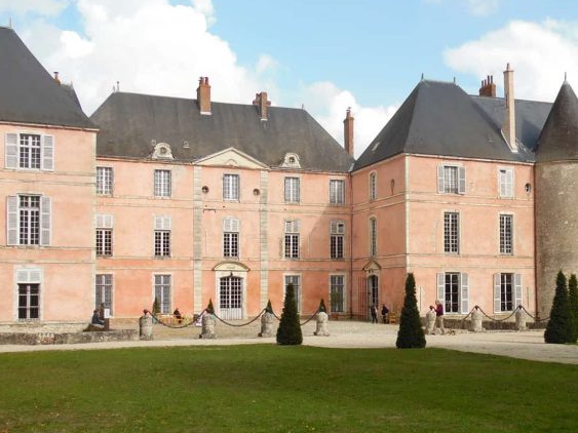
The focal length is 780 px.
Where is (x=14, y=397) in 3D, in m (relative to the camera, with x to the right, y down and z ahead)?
(-3.66, 2.44, 10.79)

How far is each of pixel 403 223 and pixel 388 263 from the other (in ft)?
7.07

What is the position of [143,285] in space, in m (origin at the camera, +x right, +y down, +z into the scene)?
(-6.27, 3.03, 34.67)

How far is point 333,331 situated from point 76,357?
461 inches

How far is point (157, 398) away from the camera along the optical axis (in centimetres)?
1032

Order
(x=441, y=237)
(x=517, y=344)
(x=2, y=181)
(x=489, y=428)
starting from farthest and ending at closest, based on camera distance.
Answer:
(x=441, y=237), (x=2, y=181), (x=517, y=344), (x=489, y=428)

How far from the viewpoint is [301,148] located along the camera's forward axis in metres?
38.3

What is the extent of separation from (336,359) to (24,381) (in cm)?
583

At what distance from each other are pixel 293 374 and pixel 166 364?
3.04 metres

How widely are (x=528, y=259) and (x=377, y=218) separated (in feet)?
22.4

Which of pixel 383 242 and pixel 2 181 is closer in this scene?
pixel 2 181

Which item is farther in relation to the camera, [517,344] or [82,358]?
[517,344]

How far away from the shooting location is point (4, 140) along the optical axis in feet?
89.4

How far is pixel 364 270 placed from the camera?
116 ft

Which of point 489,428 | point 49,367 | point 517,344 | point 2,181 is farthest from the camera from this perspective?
point 2,181

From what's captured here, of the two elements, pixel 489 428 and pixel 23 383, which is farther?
pixel 23 383

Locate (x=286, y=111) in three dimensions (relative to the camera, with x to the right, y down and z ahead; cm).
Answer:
(-5, -521, 3965)

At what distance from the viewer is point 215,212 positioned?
36090 mm

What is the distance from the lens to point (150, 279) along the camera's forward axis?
34.8m

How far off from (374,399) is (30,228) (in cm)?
1990

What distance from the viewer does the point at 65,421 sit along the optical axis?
8.85 m

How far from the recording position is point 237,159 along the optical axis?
120ft

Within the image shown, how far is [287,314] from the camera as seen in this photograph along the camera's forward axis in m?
20.4
